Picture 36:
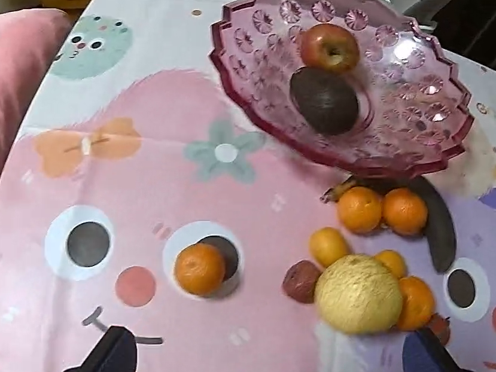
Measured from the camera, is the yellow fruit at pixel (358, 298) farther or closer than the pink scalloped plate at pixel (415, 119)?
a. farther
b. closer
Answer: b
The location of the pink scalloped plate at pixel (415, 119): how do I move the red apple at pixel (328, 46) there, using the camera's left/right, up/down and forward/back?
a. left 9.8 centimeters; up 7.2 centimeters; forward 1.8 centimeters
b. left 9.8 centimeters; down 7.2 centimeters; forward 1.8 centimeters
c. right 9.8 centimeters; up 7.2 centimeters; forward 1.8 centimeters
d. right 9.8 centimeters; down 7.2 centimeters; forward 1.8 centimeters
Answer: d
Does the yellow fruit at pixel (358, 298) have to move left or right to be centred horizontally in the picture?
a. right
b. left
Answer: b
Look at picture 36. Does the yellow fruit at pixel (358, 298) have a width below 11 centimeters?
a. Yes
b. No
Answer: a
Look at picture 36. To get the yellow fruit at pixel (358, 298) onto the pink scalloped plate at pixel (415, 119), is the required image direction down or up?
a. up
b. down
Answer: a
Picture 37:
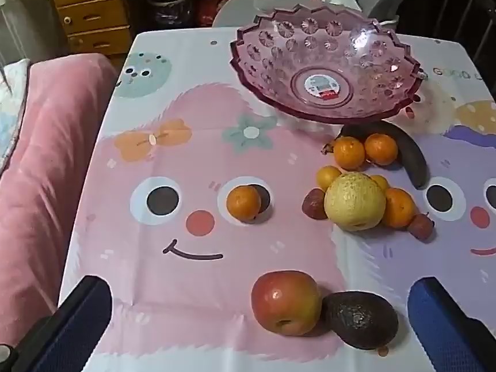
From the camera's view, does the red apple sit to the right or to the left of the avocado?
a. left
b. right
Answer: a
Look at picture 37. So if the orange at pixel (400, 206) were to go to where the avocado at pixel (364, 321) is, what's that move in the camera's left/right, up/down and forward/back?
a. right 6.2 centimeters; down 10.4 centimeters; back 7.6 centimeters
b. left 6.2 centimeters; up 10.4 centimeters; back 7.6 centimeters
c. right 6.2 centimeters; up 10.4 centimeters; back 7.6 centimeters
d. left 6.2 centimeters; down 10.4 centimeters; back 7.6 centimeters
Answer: d
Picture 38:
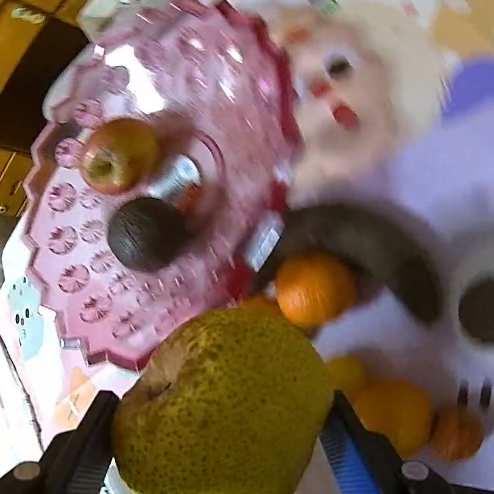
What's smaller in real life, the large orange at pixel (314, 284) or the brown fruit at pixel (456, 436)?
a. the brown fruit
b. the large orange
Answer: a
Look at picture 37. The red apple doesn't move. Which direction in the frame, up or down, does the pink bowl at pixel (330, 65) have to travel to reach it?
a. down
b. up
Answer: a
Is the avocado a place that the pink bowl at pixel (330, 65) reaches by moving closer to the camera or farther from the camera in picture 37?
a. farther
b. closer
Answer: b
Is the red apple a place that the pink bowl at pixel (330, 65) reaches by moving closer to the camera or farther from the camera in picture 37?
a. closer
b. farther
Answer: a
